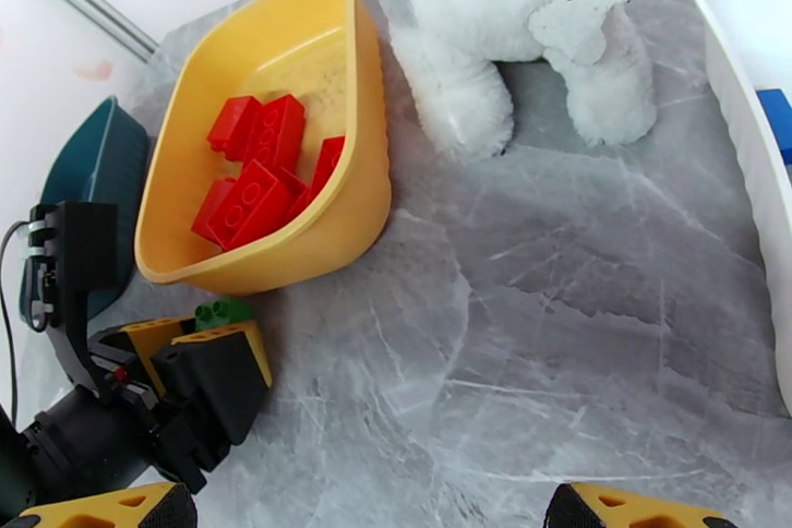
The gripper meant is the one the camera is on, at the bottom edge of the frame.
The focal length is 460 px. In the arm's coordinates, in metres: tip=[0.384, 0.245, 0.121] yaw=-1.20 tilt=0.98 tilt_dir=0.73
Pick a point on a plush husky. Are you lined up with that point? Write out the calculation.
Plush husky: at (463, 9)
Where the gripper would land, going straight down: (493, 490)
Error right in the picture: about 0.034 m (as if seen from straight overhead; perspective puts the point's pixel left of the landing spot)
Error up in the picture: about 0.177 m
Picture right, in the arm's axes = (cos(yaw), sin(yaw)) = (cos(-1.20), sin(-1.20)) = (0.362, -0.932)
Picture up, in the arm's axes = (-sin(yaw), cos(yaw)) = (0.932, 0.362)
Move = error right * picture right + error up * picture up = 0.034 * (0.362, -0.932) + 0.177 * (0.932, 0.362) = (0.177, 0.032) m
Target = tip + move = (0.384, 0.245) + (0.177, 0.032) = (0.561, 0.277) m
Distance to move = sqrt(0.177^2 + 0.032^2) = 0.180 m
Lined up (within 0.02 m)? 0.180 >= 0.02, so no
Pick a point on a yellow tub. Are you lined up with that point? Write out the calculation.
Yellow tub: at (306, 42)
Where the gripper would land, going straight down: (493, 490)
Error right in the picture: about -0.104 m
Error up in the picture: about 0.331 m
Picture right, in the arm's axes = (cos(yaw), sin(yaw)) = (cos(-1.20), sin(-1.20)) = (0.362, -0.932)
Picture up, in the arm's axes = (-sin(yaw), cos(yaw)) = (0.932, 0.362)
Move = error right * picture right + error up * picture up = -0.104 * (0.362, -0.932) + 0.331 * (0.932, 0.362) = (0.271, 0.217) m
Target = tip + move = (0.384, 0.245) + (0.271, 0.217) = (0.655, 0.462) m
Distance to move = sqrt(0.271^2 + 0.217^2) = 0.347 m
Lined up (within 0.02 m)? 0.347 >= 0.02, so no
